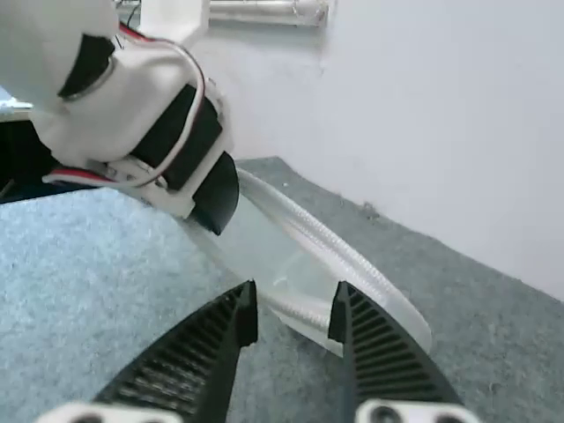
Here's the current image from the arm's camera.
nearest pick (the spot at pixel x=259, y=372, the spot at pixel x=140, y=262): the spot at pixel x=259, y=372
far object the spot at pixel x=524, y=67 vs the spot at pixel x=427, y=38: the spot at pixel x=427, y=38
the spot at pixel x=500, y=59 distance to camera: 390mm
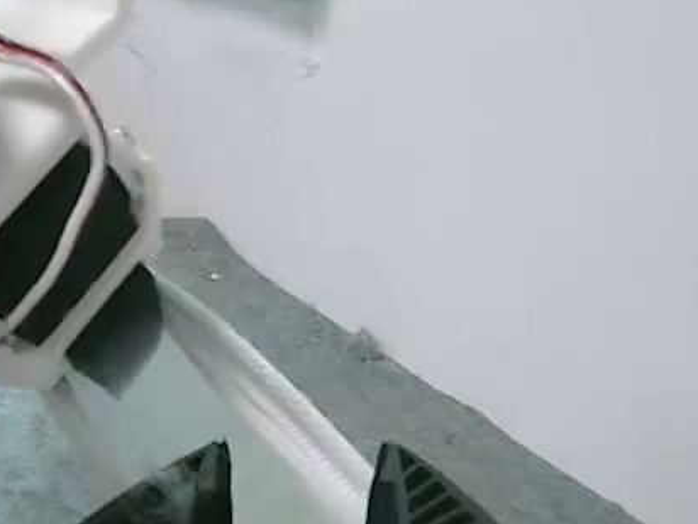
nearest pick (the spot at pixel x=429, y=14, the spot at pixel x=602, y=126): the spot at pixel x=602, y=126
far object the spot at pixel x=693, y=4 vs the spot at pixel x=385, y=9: the spot at pixel x=385, y=9
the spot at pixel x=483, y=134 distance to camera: 492mm
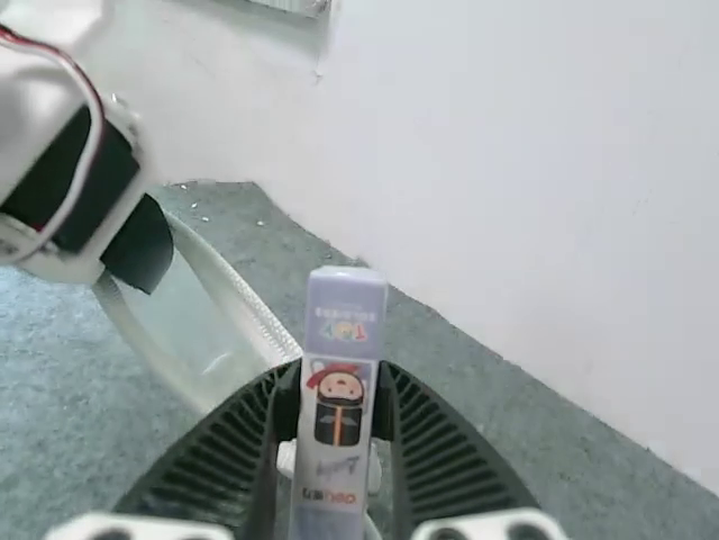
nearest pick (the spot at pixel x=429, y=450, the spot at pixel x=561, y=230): the spot at pixel x=429, y=450
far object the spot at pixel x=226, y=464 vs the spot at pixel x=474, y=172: the spot at pixel x=474, y=172
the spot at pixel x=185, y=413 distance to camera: 329mm
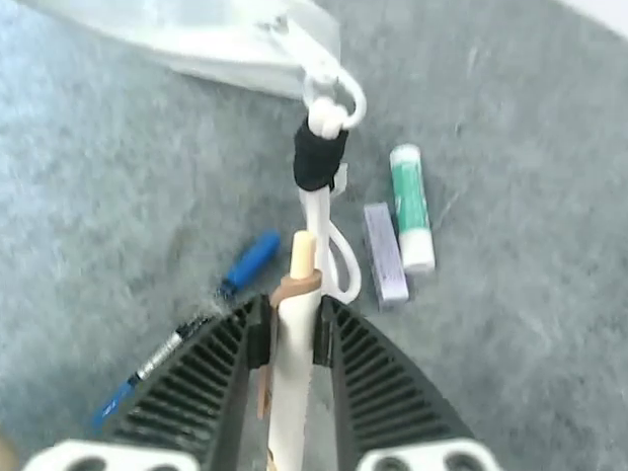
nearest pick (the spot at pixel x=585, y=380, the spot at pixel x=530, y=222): the spot at pixel x=585, y=380
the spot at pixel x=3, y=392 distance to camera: 249mm
